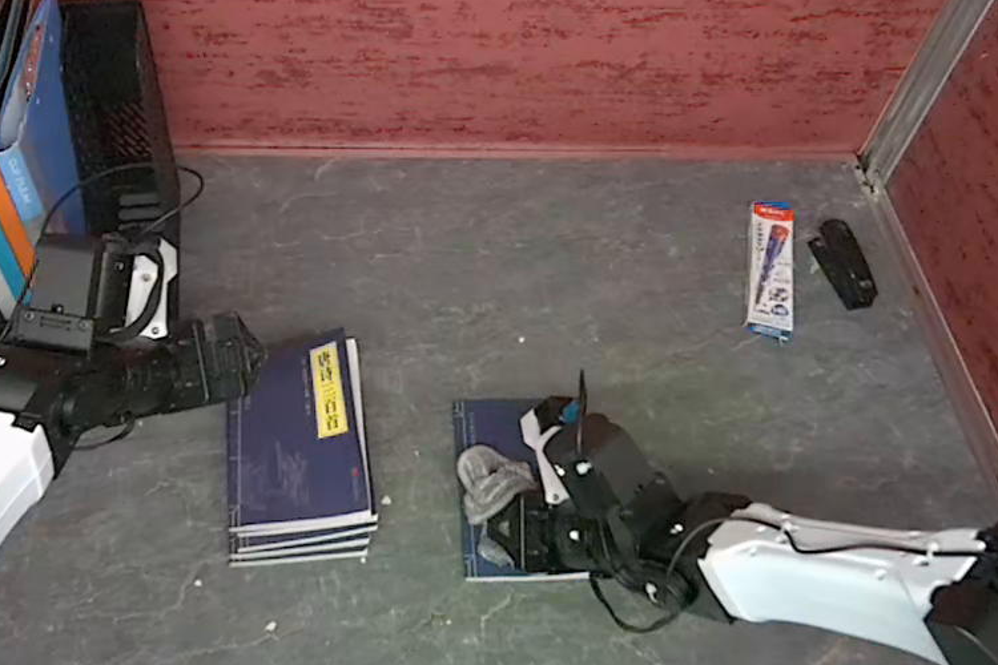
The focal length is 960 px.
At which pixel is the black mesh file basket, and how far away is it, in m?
(132, 153), 1.158 m
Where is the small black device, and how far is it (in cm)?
(834, 249), 109.7 cm
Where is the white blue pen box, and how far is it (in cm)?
(769, 221), 115.6 cm
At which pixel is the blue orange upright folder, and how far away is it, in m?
(40, 141), 0.836 m
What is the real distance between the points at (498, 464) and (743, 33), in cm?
58.1
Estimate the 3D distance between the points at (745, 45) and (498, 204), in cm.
34.1
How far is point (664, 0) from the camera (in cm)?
107.9
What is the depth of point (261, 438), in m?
0.927
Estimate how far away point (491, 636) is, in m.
0.862
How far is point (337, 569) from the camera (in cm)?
89.4
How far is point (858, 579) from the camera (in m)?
0.532
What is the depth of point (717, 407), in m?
1.010
